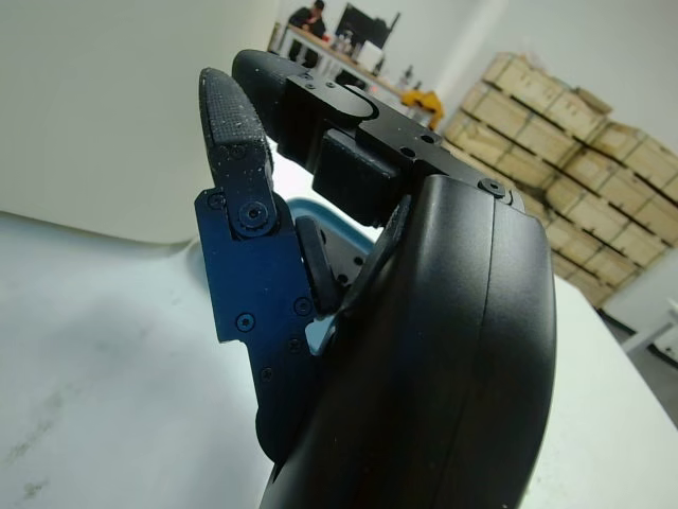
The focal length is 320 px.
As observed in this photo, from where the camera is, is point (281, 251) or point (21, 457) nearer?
point (281, 251)

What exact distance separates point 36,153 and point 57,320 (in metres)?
0.084

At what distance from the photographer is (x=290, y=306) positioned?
0.232ft

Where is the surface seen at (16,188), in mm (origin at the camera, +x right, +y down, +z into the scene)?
(-165, -32, 165)

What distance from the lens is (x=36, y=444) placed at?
119 mm

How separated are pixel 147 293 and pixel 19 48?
0.420 ft

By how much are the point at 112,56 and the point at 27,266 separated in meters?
0.116

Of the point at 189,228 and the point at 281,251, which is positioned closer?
the point at 281,251

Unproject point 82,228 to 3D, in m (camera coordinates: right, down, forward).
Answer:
(-0.149, -0.013, 0.192)

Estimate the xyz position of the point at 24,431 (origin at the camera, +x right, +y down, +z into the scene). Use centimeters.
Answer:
(-11.9, 7.1, 12.0)

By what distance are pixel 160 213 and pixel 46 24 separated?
4.08 inches

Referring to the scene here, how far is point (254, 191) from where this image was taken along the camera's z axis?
0.073m

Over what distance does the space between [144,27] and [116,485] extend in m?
0.190

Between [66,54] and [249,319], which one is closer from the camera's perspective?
[249,319]

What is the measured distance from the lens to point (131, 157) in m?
0.174

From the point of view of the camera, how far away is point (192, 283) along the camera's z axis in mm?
209

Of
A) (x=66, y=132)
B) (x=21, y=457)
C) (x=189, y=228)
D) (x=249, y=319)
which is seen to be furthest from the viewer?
(x=189, y=228)

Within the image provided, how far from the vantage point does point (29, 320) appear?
14.8 cm

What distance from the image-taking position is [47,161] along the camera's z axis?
161 millimetres

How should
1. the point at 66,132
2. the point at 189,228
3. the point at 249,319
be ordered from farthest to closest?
the point at 189,228 > the point at 66,132 > the point at 249,319

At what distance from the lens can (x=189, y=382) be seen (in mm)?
165

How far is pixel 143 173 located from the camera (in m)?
0.181

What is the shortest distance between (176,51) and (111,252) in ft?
0.406
